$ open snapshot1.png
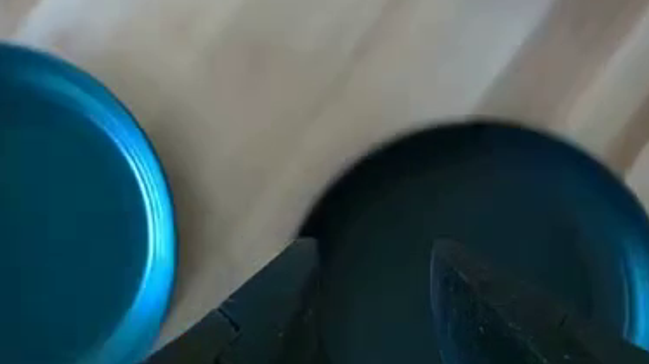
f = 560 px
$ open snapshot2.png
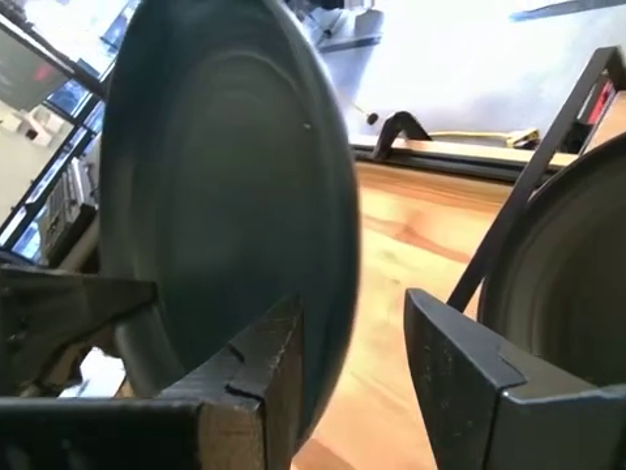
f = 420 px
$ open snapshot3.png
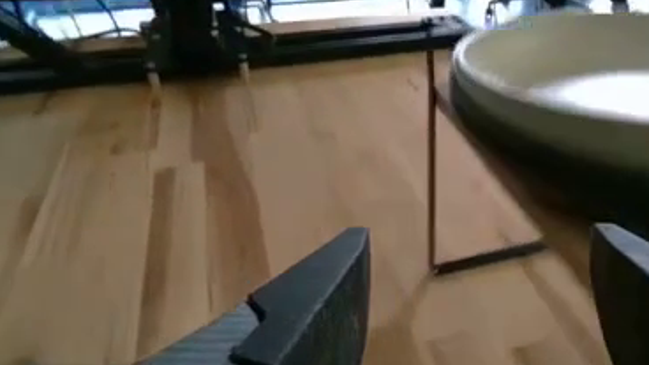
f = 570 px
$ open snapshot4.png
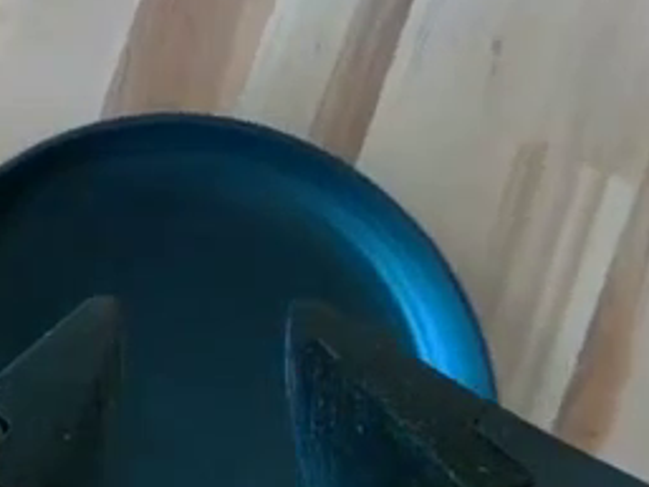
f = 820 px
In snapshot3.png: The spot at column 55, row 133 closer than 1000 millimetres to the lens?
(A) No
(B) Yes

(B) Yes

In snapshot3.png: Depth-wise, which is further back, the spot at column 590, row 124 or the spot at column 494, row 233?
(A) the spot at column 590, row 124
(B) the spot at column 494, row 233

(B) the spot at column 494, row 233

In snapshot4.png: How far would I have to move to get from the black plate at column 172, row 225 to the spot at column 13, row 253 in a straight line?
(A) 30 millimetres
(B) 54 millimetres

(B) 54 millimetres

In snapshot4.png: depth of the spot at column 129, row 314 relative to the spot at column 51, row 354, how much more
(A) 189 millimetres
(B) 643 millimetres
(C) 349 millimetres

(A) 189 millimetres

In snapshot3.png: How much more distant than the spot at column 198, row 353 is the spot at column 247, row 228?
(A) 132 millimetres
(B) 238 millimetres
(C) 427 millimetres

(C) 427 millimetres

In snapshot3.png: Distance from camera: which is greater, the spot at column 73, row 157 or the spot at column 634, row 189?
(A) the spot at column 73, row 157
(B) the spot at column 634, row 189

(A) the spot at column 73, row 157

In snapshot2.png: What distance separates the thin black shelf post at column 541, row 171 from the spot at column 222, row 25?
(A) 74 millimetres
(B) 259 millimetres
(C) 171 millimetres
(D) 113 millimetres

(C) 171 millimetres

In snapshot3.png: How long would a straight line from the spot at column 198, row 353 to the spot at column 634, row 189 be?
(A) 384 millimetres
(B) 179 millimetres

(B) 179 millimetres

